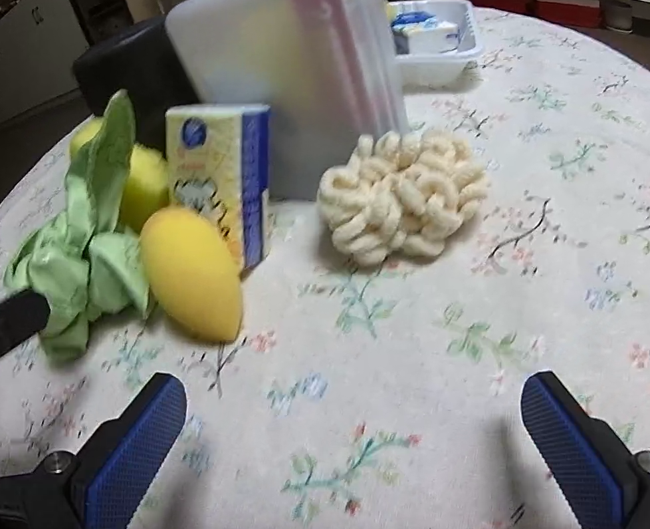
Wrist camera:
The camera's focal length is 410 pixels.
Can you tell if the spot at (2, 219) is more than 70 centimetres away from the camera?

no

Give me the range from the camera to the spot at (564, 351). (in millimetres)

134 millimetres

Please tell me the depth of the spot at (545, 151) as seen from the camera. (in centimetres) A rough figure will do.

21 centimetres

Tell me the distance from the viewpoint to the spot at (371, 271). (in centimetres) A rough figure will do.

18 centimetres

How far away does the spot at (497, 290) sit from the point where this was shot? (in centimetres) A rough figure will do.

16 centimetres

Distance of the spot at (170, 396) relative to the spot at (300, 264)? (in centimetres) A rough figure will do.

10 centimetres

